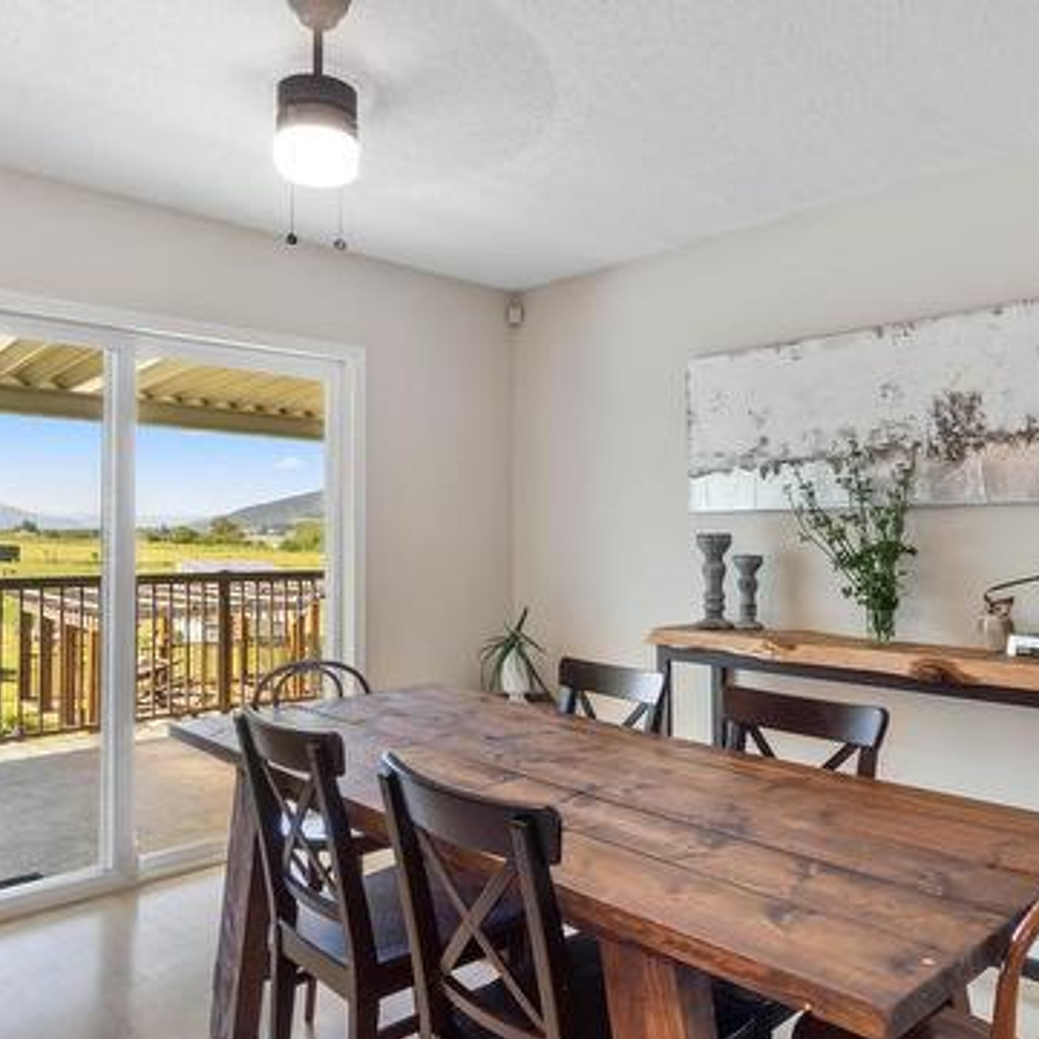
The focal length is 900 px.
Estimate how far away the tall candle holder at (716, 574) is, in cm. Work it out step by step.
Edges: (713, 532), (713, 627)
Real size ≈ 36.6 cm
Apparent size = 627 - 532 = 95 px
Distance = focal length × real size / apparent size = 900 × 36.6 / 95 = 346.7 cm
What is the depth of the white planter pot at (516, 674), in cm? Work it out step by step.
Edges: (514, 651), (514, 703)
Real size ≈ 25.0 cm
Apparent size = 703 - 651 = 52 px
Distance = focal length × real size / apparent size = 900 × 25.0 / 52 = 432.7 cm
